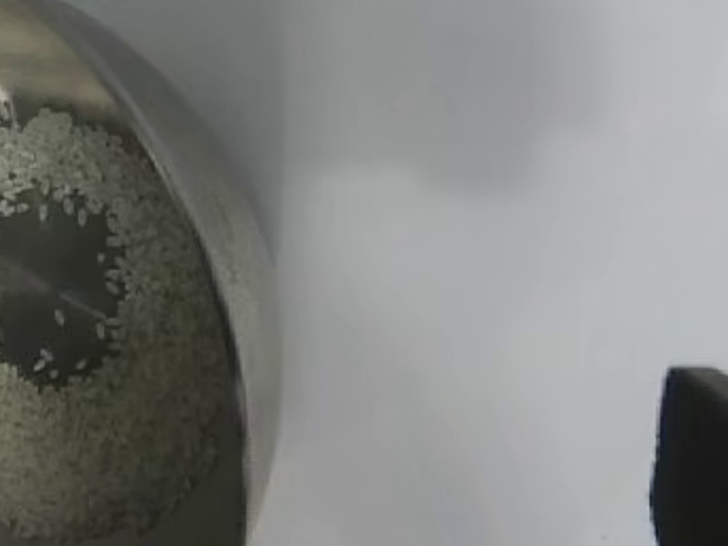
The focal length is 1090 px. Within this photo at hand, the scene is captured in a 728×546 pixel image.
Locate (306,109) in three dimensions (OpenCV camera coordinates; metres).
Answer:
(-0.014, -0.041, 0.273)

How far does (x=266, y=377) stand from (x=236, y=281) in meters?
0.03

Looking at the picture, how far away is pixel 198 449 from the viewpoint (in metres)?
0.27

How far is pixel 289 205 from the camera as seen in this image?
27.8 cm

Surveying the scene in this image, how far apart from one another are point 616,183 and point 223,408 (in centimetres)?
10.8

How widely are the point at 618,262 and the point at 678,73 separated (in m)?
0.04

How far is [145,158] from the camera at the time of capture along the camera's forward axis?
271 mm

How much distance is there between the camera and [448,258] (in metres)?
0.27

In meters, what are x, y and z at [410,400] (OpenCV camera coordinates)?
(0.011, 0.031, 0.277)

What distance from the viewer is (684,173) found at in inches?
9.96

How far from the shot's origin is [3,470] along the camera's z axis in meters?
0.29

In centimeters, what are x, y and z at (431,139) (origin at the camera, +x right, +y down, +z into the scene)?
(1.7, -3.3, 26.6)

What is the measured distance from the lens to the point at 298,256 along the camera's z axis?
0.914 feet

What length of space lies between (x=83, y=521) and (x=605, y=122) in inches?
6.37

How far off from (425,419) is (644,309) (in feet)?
0.19

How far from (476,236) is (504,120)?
2.9cm

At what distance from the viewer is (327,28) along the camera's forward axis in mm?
269

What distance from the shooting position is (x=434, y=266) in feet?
0.89
